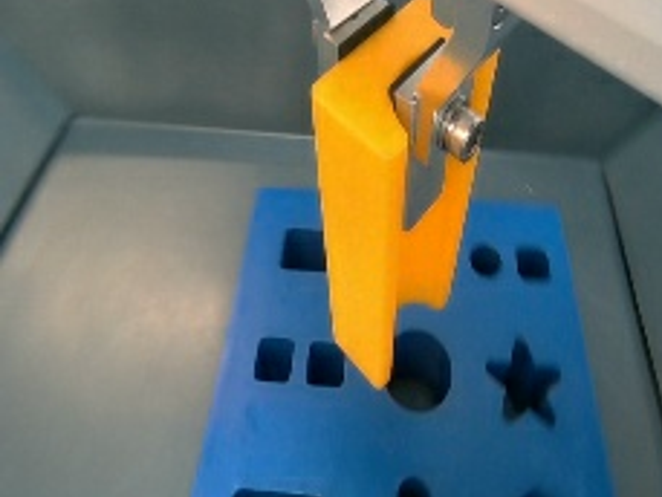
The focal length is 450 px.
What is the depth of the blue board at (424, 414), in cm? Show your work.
Actual size ≈ 22.6 cm
Opposite edges: (212, 414), (596, 414)
Apparent size = 596 − 212 = 384 px
Depth = focal length × actual size / apparent size = 450 × 22.6 / 384 = 26.5 cm
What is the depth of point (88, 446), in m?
0.31
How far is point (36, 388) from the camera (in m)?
0.33
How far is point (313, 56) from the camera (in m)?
0.41
